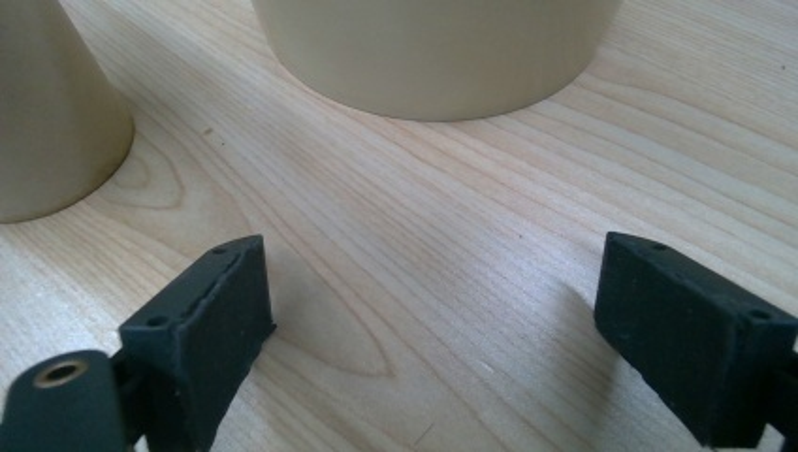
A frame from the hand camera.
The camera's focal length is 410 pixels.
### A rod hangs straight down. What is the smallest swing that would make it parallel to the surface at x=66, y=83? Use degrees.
4

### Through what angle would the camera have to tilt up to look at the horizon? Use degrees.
61

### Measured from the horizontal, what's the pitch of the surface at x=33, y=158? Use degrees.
90

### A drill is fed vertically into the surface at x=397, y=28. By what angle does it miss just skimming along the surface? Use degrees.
1

